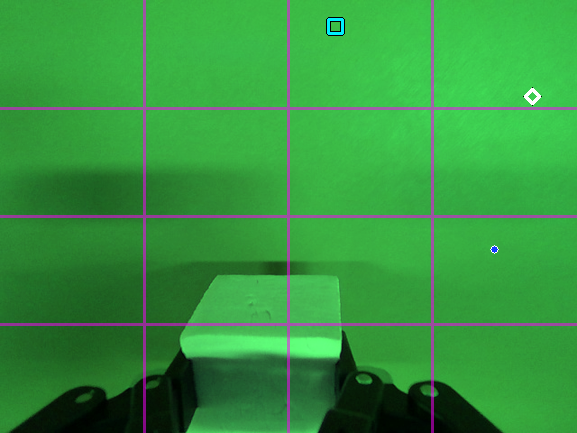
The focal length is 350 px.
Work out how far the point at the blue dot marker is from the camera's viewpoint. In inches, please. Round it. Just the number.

9

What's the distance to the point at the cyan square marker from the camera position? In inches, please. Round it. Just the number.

8

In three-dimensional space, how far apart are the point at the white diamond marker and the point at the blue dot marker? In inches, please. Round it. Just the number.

4

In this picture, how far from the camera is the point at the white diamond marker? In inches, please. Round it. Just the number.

8

